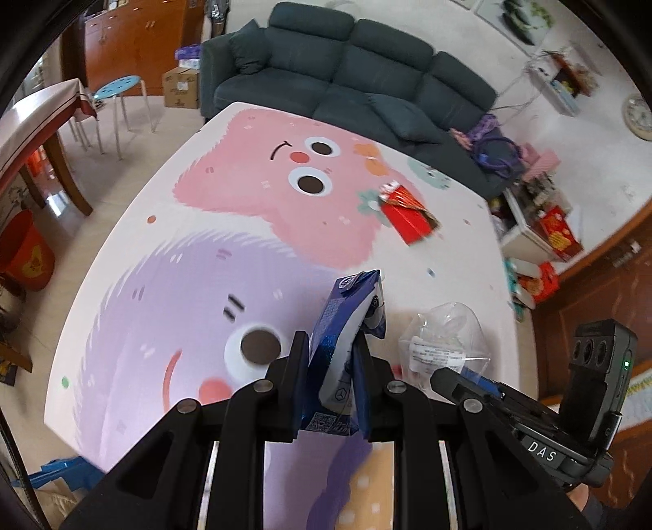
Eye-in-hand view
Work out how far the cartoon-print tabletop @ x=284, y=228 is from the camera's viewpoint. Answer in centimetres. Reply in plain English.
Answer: Judging by eye, the cartoon-print tabletop @ x=284, y=228 is 30.6 cm from the camera.
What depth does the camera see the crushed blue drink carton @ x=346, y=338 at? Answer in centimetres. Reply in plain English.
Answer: In camera coordinates, the crushed blue drink carton @ x=346, y=338 has a depth of 10.8 cm.
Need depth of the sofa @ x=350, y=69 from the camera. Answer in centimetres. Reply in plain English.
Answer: The depth of the sofa @ x=350, y=69 is 129.1 cm.
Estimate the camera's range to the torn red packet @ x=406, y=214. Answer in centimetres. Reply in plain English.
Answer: Seen from the camera, the torn red packet @ x=406, y=214 lies at a depth of 33.9 cm.
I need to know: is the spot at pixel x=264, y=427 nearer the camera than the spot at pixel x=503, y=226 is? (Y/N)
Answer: Y
